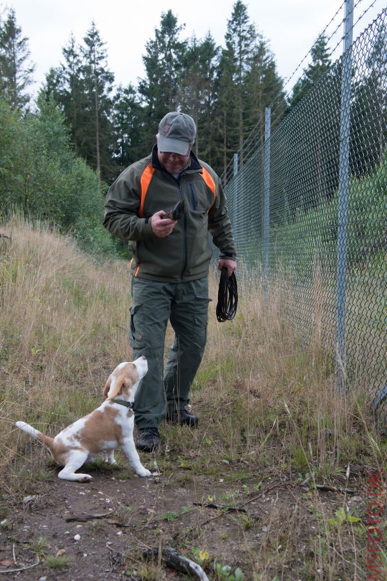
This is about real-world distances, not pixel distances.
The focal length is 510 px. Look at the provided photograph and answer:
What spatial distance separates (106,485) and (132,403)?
1.86 feet

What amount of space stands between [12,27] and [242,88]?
15469 mm

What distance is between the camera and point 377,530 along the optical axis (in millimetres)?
2455

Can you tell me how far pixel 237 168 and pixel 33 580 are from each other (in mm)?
9058

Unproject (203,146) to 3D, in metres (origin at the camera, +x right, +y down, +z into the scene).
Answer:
(0.68, -9.76, 34.22)

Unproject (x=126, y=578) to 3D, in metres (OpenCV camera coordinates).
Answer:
(-0.29, 1.25, 2.20)

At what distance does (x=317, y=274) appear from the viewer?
4695 mm

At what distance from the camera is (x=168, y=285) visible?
3957 mm

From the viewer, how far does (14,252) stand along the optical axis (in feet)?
29.5

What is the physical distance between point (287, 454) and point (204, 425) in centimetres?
92

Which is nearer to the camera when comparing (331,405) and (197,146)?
(331,405)

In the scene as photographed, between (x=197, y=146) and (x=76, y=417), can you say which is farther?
(x=197, y=146)

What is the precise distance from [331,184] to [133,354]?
2.22 m

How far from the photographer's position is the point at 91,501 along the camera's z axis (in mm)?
2896

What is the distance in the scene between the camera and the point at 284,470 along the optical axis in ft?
10.7

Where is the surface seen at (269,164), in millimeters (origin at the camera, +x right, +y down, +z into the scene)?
(1011, -1659, 6684)

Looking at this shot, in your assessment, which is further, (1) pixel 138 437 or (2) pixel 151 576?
(1) pixel 138 437

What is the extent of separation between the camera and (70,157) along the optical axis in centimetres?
2497

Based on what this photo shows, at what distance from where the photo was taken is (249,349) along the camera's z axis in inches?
215

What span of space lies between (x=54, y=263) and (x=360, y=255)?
23.9ft

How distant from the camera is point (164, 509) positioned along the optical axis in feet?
9.32

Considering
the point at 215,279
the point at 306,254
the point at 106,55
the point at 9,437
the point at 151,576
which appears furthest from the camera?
the point at 106,55

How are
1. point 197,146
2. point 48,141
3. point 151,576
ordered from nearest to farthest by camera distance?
point 151,576
point 48,141
point 197,146
